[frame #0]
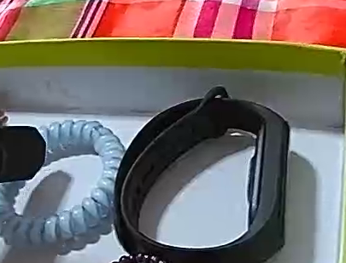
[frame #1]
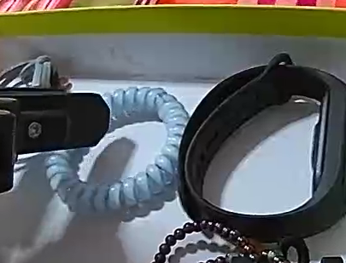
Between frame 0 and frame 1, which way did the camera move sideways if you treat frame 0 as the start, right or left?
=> Left
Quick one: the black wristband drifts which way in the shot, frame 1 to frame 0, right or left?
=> Left
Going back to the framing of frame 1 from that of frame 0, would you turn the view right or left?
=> Left
